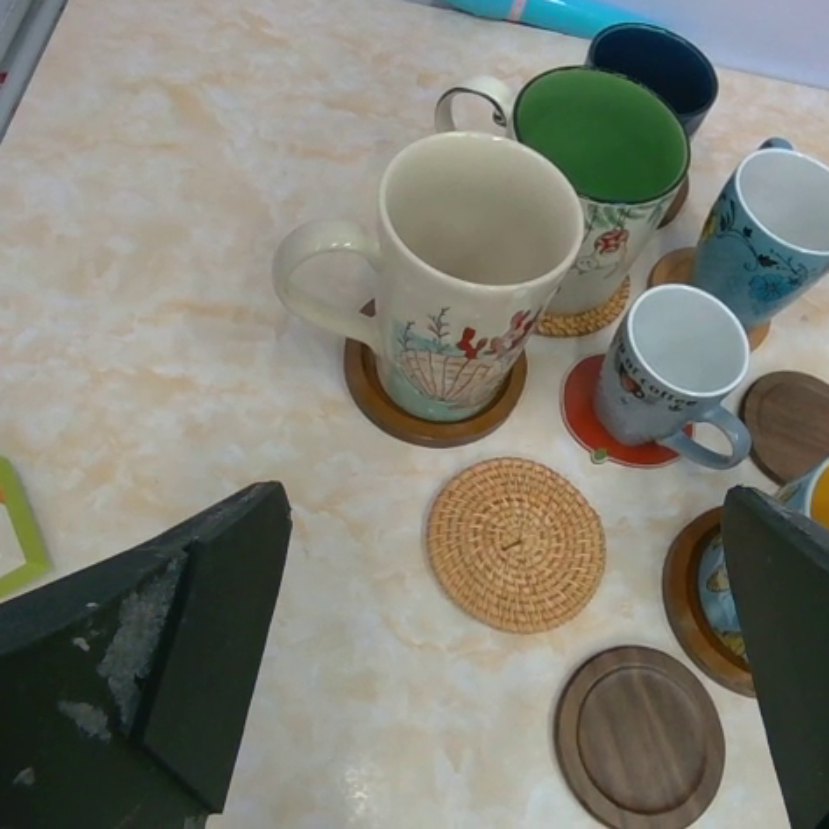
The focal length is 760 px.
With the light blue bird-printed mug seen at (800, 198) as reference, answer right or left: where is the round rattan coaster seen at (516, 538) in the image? left
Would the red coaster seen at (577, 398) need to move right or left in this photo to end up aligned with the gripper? left
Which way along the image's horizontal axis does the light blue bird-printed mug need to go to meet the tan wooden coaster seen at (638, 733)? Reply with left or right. left
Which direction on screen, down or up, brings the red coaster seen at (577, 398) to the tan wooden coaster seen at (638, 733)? down
